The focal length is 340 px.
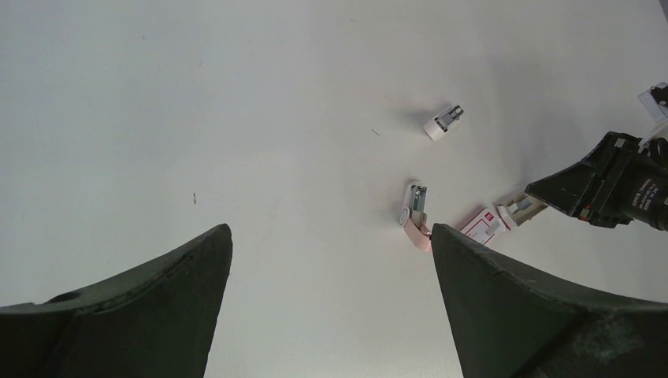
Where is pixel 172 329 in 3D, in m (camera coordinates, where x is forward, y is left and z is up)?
(0.094, 0.046, -0.038)

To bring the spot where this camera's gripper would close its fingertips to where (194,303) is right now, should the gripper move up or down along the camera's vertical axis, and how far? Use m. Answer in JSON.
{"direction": "down", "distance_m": 0.019}

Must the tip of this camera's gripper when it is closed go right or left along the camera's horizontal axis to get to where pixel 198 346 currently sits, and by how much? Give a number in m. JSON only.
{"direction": "left", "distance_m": 0.043}

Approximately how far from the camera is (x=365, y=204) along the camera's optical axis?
0.420 metres

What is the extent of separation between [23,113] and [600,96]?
2.640ft

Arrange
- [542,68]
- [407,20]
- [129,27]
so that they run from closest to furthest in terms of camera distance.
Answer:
1. [129,27]
2. [407,20]
3. [542,68]

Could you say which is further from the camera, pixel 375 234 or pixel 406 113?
pixel 406 113

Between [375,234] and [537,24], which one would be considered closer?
[375,234]

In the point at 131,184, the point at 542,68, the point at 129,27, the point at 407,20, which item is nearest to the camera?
the point at 131,184

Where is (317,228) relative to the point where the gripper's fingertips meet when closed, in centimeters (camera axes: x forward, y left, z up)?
(25.0, 2.0, -2.6)

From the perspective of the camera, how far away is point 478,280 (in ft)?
0.331

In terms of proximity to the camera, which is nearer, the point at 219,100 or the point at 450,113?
the point at 219,100

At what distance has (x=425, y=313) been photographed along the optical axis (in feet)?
1.327

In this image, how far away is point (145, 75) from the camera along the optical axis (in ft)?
1.295

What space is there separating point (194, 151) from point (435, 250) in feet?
1.069

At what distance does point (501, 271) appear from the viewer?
0.298 ft

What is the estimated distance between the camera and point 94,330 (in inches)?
2.51

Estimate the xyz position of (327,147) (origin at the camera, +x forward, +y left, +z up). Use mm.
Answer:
(427, 12, 55)

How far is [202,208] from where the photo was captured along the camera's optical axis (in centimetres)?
37.4

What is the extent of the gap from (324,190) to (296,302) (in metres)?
0.132

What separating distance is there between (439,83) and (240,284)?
383mm

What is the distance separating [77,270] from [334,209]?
0.888 ft

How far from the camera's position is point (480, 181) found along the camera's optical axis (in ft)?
1.532

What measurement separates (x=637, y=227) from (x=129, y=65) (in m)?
0.740

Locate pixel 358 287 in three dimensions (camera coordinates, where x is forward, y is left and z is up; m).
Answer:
(0.394, -0.025, -0.110)

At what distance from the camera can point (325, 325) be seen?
37.5 centimetres

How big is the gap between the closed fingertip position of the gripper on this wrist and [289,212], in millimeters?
252
